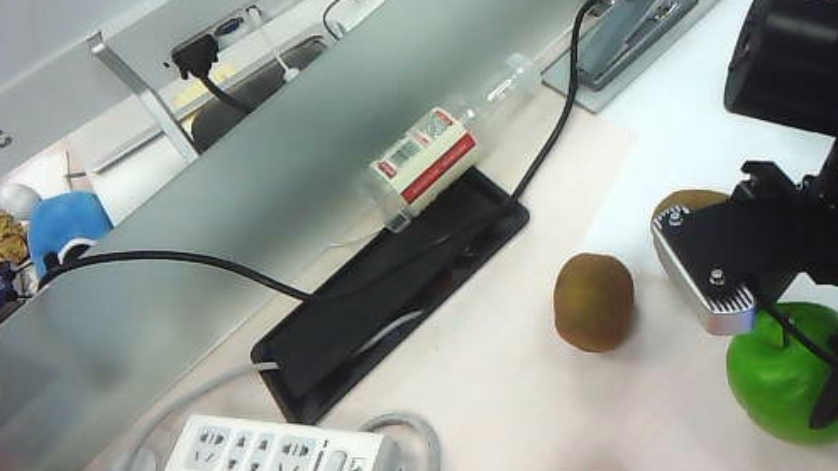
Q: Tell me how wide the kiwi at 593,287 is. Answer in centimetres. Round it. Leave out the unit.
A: 5
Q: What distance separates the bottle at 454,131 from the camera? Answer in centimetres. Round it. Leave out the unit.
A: 68
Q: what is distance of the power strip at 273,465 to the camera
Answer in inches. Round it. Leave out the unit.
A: 22
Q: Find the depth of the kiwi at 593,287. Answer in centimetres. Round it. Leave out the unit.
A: 54
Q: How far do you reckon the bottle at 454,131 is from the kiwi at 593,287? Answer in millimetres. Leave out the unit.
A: 216
